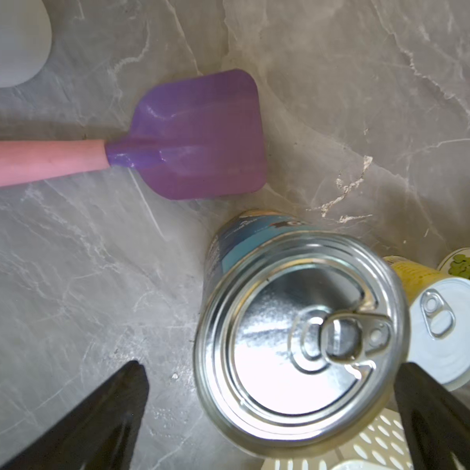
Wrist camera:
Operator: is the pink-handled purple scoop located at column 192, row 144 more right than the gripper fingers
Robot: no
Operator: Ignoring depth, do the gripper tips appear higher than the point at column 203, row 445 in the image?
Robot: yes
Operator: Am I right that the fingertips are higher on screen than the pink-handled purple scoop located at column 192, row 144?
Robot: no
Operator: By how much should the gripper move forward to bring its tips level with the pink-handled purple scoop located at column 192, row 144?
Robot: around 0.117 m
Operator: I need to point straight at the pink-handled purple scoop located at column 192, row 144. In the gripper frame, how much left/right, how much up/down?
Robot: left 0.049 m, up 0.056 m
